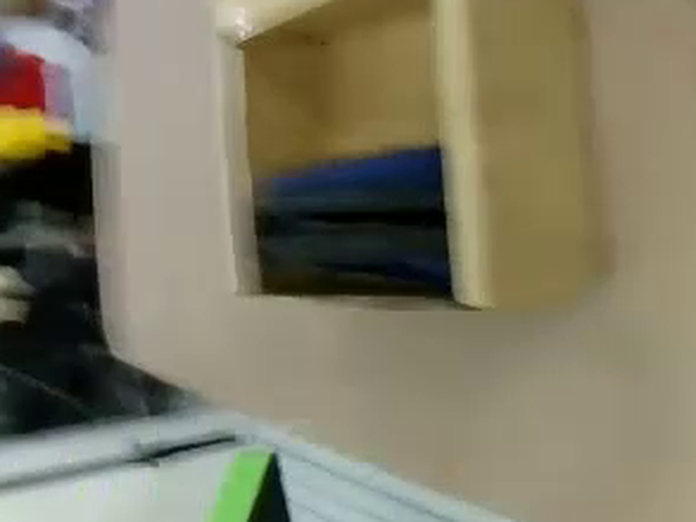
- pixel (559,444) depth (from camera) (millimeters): 481
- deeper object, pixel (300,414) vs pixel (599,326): pixel (300,414)
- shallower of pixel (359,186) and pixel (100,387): pixel (359,186)
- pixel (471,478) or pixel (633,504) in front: pixel (633,504)
